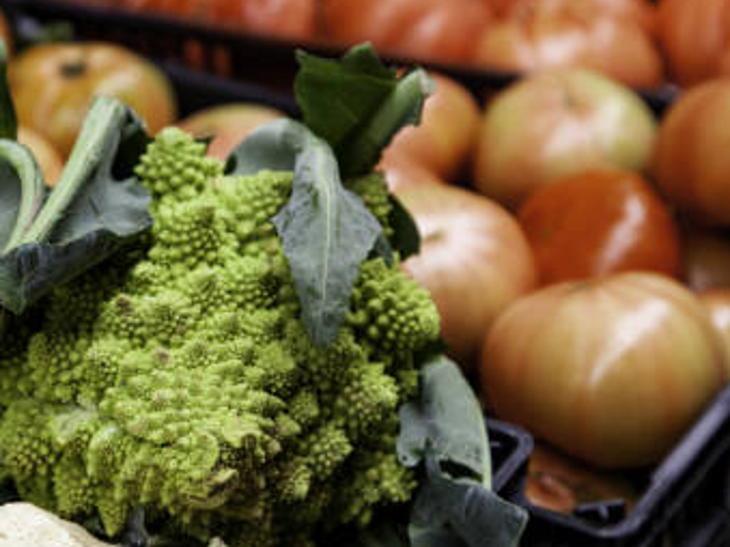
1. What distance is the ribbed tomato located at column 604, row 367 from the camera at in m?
Around 0.589 m.
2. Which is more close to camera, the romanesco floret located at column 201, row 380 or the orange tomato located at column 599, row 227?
The romanesco floret.
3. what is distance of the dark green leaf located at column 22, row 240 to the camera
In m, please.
Around 0.472 m.
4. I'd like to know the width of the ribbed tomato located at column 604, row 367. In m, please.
Around 0.095 m.
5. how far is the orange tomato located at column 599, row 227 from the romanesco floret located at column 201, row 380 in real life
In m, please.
Around 0.287 m.
